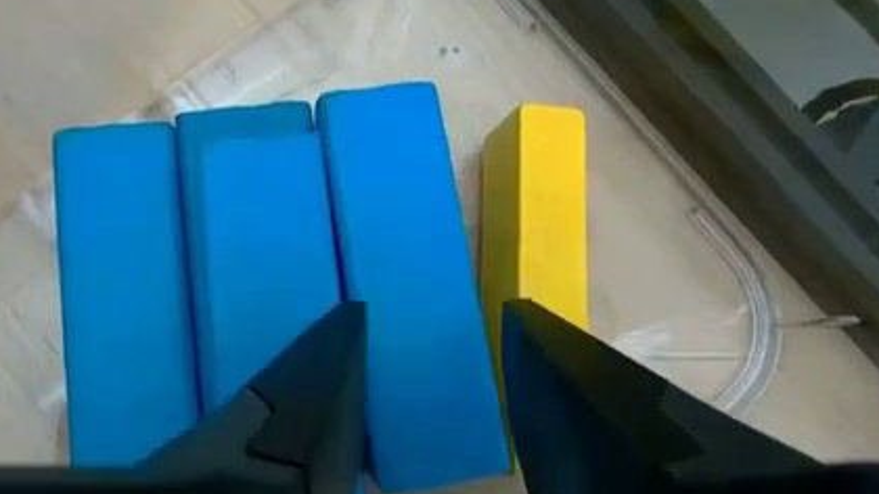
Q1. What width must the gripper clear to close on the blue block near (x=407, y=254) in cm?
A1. 2.5

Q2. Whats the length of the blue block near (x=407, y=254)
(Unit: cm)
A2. 7.6

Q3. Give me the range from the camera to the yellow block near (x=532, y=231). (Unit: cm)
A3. 14.2

